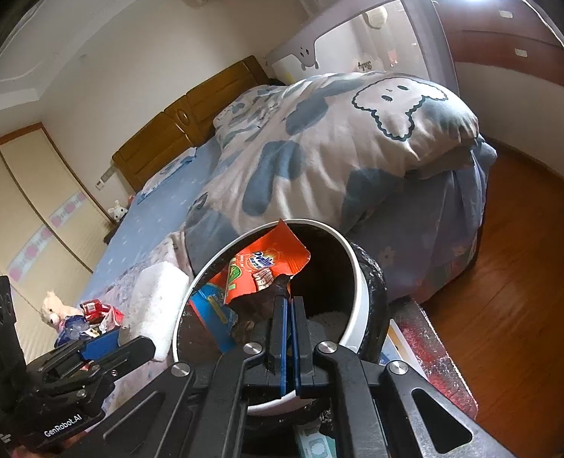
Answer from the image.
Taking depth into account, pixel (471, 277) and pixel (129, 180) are two thousand eight hundred thirty-four millimetres apart.
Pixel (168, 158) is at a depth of two thousand eighty-eight millimetres.
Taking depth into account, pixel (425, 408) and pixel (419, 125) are three hundred fifty-three millimetres apart.
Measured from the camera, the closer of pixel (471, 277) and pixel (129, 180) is pixel (471, 277).
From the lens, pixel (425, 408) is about forty-four millimetres away.
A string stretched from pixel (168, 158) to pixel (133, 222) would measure one thousand nineteen millimetres.
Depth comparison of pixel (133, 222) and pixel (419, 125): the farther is pixel (133, 222).
